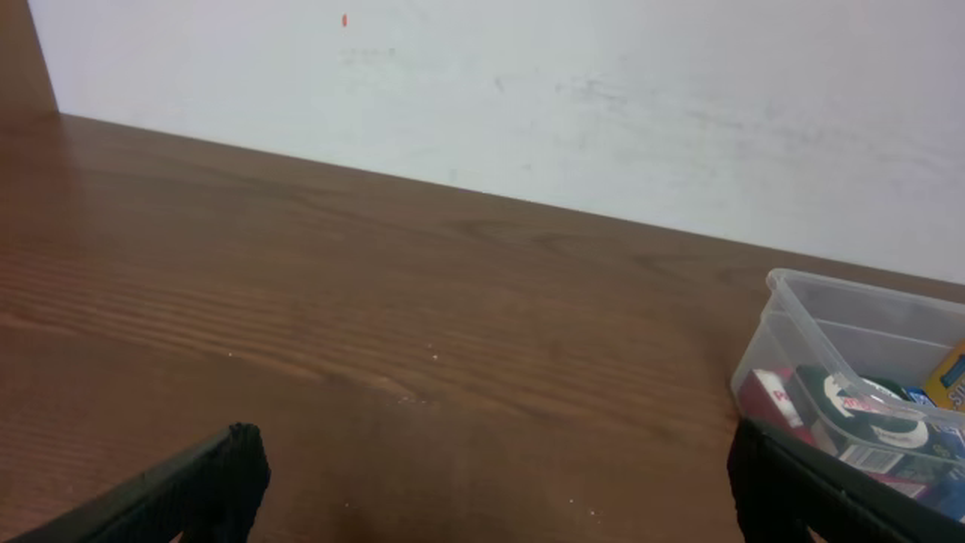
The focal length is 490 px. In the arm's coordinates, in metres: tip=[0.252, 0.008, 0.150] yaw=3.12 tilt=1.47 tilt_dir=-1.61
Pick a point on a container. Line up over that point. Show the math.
Container: pixel (852, 340)
Spot straight below the gripper: below the picture
Gap right in the picture ≈ 0.298 m
Gap up in the picture ≈ 0.221 m
Picture right, in the arm's axes = (cos(yaw), sin(yaw)) = (cos(3.12), sin(3.12)) = (-1.000, 0.022)
Picture up, in the arm's axes = (-sin(yaw), cos(yaw)) = (-0.022, -1.000)
Move = gap right × picture right + gap up × picture up = 0.298 × (-1.000, 0.022) + 0.221 × (-0.022, -1.000) = (-0.303, -0.214) m
Target = tip + move = (0.252, 0.008) + (-0.303, -0.214) = (-0.051, -0.206) m
Length of the move = √((-0.303)² + (-0.214)²) = 0.371 m
Lined up already (within 0.02 m)? 0.371 ≥ 0.02, so no
